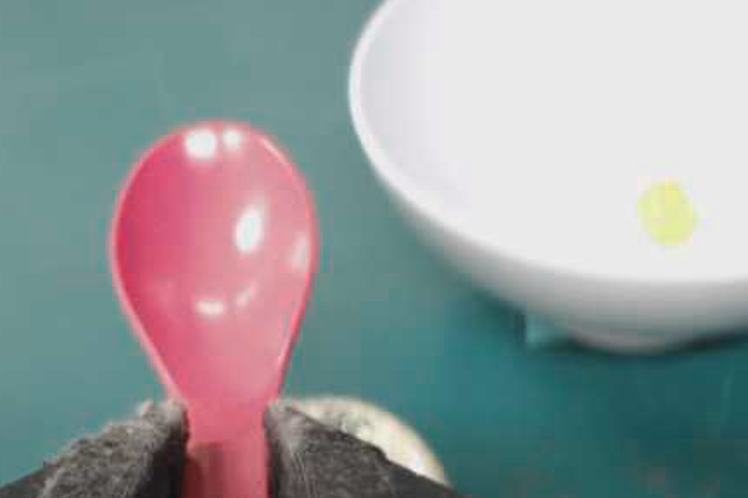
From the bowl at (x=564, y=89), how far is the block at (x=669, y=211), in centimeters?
It's about 5.4 centimeters.
